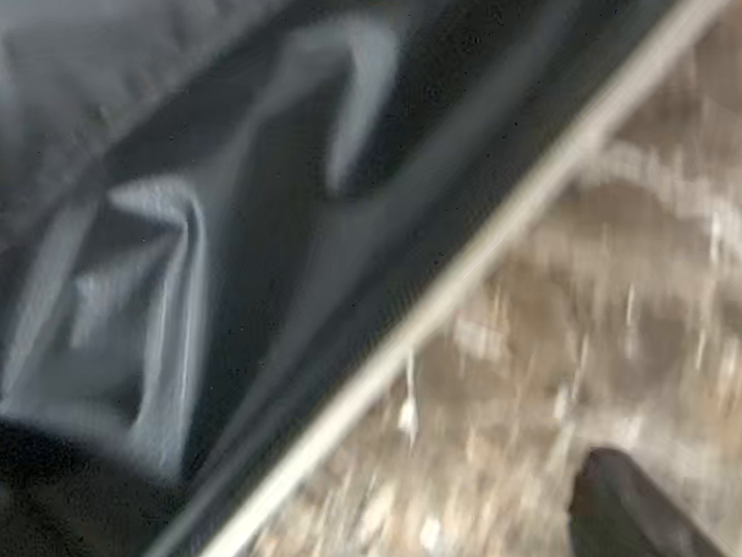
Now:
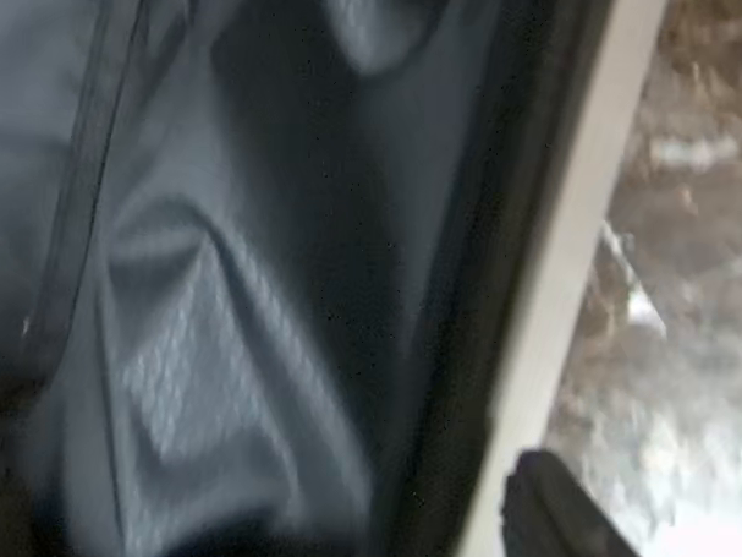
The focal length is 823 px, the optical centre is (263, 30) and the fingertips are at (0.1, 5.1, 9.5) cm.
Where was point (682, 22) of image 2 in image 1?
[502, 271]
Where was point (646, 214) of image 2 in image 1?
[436, 366]
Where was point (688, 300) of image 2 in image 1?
[436, 423]
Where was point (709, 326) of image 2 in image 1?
[441, 443]
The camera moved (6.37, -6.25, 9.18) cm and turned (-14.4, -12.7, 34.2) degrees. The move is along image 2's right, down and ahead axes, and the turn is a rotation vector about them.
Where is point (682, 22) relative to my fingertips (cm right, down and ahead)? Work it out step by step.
Match in image 1: (502, 271)
Lens distortion: small, but non-square pixels can throw off triangulation
Depth ≈ 16.2 cm
Right of the camera = (x - centre x) * depth / focal length = (682 - 263) * 16.2 / 823 = 8.2 cm
Down from the camera = (y - centre y) * depth / focal length = (22 - 30) * 16.2 / 823 = -0.2 cm
Offset = (right, down, depth) - fingertips = (8.2, -0.2, 16.2) - (0.1, 5.1, 9.5) = (8.1, -5.3, 6.7) cm
Between the fingers? no
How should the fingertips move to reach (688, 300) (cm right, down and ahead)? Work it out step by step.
Match in image 1: (436, 423)
Lens distortion: small
Corrected for the turn = (436, 423) rotated by (14.4, 12.7, -34.2) degrees = (754, 9)
Disparity in y = 9 - 300 = -291 px
Pixels from centre = 9 - 30 = -21 px
Depth = (focal length * move down - pixels from centre * move ahead) / disparity = (823 * (-6.25) - (-21) * 9.18) / (-291) = (-5143.75 - (-192.78)) / (-291) = -4950.97 / (-291) = 17.0 cm
Right of the camera ≈ 8.8 cm
Down from the camera ≈ 5.2 cm
Offset = (right, down, depth) - fingertips = (8.8, 5.2, 17.0) - (0.1, 5.1, 9.5) = (8.7, 0.1, 7.5) cm
Between the fingers? no
